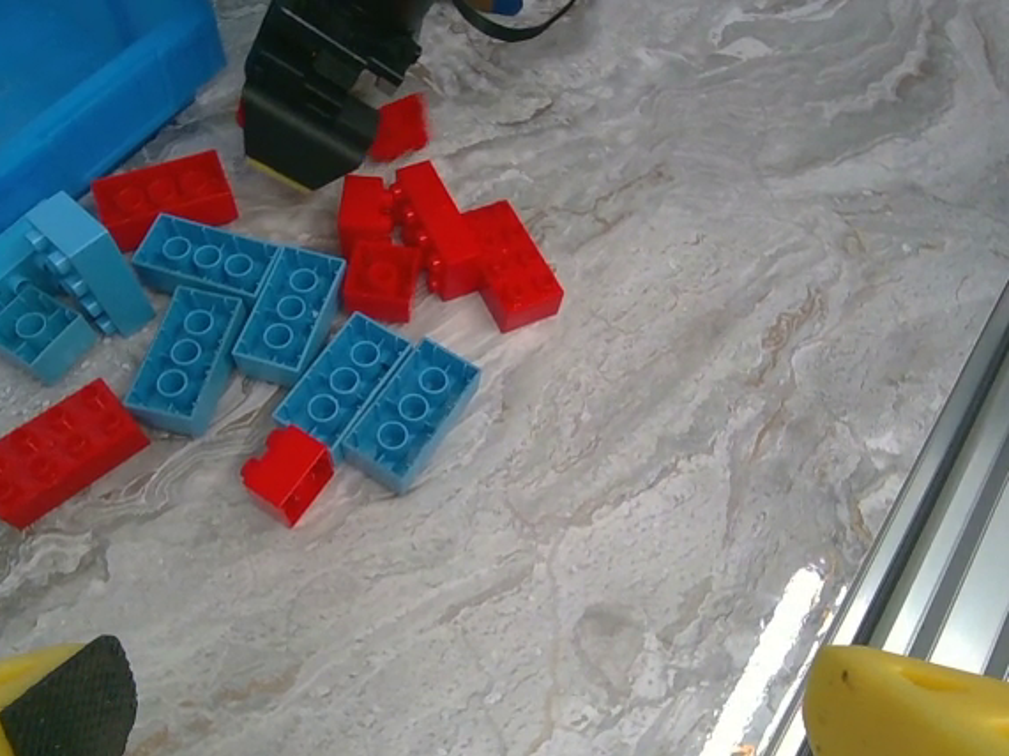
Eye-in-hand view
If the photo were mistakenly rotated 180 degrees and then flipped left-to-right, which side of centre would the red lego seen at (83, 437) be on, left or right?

Left.

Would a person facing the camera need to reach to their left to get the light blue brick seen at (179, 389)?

No.

